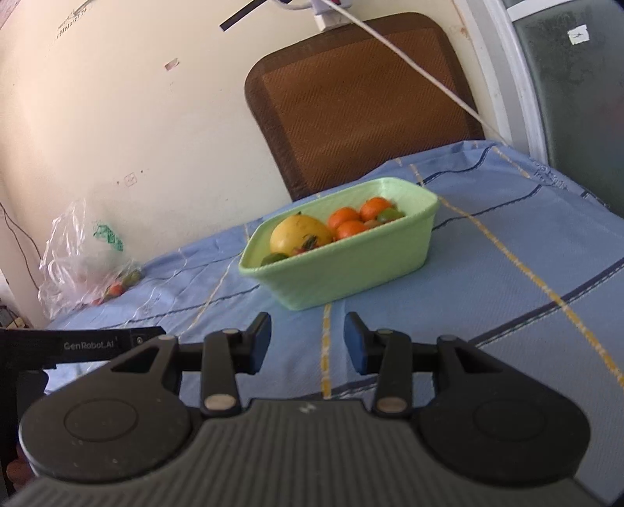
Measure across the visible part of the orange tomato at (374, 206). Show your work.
Physical span ≈ 3.6 cm
Edges: (360, 216), (386, 199)
Apparent span = √((386 - 360)² + (216 - 199)²) = 31 px
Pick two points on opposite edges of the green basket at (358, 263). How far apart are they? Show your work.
Physical span ≈ 14.9 cm
Edges: (251, 276), (436, 210)
Apparent span = √((436 - 251)² + (276 - 210)²) = 196 px
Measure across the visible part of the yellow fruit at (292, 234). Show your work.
Physical span ≈ 5.6 cm
Edges: (269, 243), (324, 224)
Apparent span = √((324 - 269)² + (243 - 224)²) = 58 px
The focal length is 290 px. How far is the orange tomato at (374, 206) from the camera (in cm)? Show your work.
Distance from the camera = focal length · physical span / apparent span = 290 · 3.6 / 31 = 33.7 cm
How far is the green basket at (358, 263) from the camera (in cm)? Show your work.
Distance from the camera = focal length · physical span / apparent span = 290 · 14.9 / 196 = 22.0 cm
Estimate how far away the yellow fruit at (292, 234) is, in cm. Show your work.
Distance from the camera = focal length · physical span / apparent span = 290 · 5.6 / 58 = 28.0 cm
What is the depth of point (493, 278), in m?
0.181
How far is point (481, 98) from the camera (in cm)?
42.5
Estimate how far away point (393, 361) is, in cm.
7.7
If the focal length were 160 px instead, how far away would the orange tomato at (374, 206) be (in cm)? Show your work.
Distance from the camera = focal length · physical span / apparent span = 160 · 3.6 / 31 = 18.6 cm
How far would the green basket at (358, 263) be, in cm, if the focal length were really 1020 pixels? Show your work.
Distance from the camera = focal length · physical span / apparent span = 1020 · 14.9 / 196 = 77.5 cm
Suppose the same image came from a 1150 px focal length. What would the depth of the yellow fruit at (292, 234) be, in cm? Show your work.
Distance from the camera = focal length · physical span / apparent span = 1150 · 5.6 / 58 = 111.0 cm
